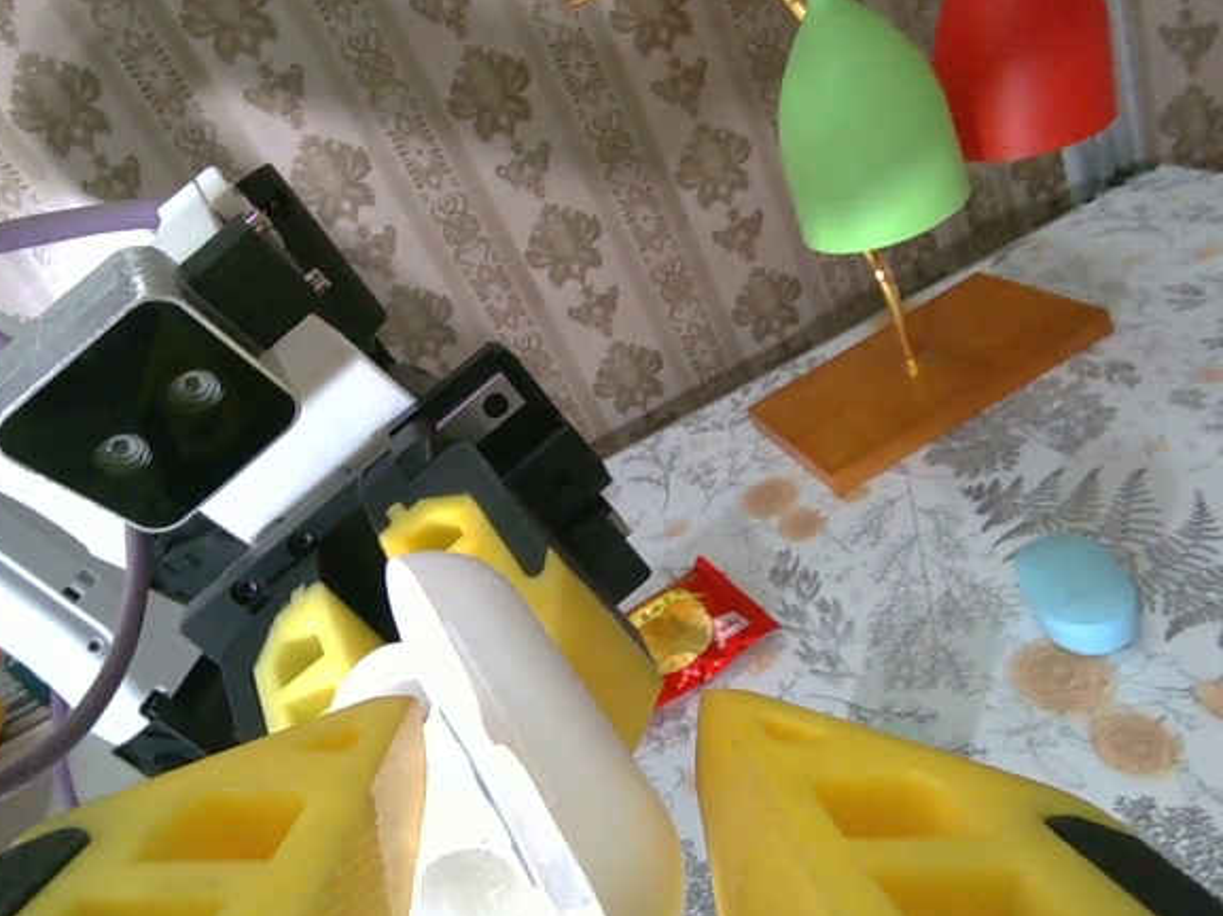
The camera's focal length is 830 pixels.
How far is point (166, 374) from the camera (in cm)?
14.6
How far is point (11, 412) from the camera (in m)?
0.138
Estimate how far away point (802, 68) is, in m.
0.387
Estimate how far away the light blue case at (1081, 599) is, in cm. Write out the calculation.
Actual span ~ 5.9 cm
Edge pixels: (1059, 533), (1100, 655)
Span in pixels = sqrt((1100 - 1059)**2 + (655 - 533)**2) = 129 px
Depth = focal length * actual span / span in pixels = 830 * 5.9 / 129 = 38.0 cm
